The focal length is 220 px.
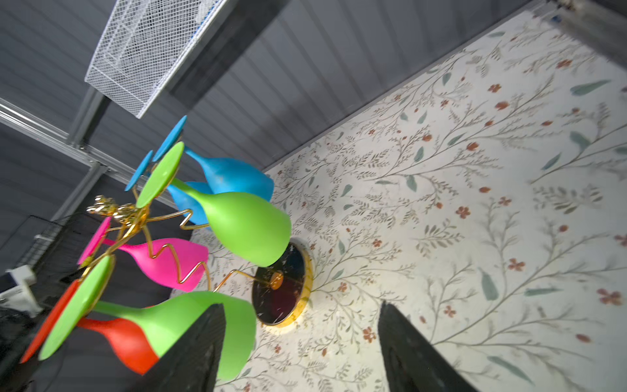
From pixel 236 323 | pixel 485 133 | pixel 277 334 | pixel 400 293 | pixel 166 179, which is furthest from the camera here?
pixel 277 334

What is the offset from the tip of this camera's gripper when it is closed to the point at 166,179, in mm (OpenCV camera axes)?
(-128, -62, 108)

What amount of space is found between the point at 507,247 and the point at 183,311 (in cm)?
36.6

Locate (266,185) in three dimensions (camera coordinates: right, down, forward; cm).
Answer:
(-6.2, -1.1, 36.7)

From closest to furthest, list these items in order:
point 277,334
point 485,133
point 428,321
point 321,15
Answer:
1. point 428,321
2. point 485,133
3. point 277,334
4. point 321,15

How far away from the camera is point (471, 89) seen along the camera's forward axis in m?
0.384

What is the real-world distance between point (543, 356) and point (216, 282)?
648 millimetres

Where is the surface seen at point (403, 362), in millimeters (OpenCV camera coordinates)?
(34, 54, 74)

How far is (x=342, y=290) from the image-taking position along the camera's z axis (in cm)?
36.9

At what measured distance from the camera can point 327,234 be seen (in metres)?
0.449

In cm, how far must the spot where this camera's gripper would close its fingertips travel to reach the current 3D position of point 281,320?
34.6

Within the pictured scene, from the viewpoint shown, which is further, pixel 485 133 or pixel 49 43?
pixel 49 43

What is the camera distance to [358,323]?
1.076 ft

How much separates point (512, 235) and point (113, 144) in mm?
1030

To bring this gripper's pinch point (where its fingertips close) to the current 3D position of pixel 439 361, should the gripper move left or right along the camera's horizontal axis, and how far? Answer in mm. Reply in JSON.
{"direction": "right", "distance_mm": 39}

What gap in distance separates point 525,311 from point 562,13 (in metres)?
0.453

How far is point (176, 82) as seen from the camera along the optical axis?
1.855 feet

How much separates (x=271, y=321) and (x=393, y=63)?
1.906 feet

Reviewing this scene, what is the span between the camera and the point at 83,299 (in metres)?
0.185

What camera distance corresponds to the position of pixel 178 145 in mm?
227

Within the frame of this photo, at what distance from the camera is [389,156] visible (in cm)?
43.5

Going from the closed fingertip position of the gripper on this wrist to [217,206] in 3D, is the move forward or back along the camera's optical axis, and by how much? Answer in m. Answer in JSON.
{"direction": "forward", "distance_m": 0.159}

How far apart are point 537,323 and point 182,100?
0.773 m

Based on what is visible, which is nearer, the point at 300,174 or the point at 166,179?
the point at 166,179

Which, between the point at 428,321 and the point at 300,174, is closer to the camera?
the point at 428,321

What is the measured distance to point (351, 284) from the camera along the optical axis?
364mm

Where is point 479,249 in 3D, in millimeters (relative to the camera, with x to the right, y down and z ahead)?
(220, 67, 273)
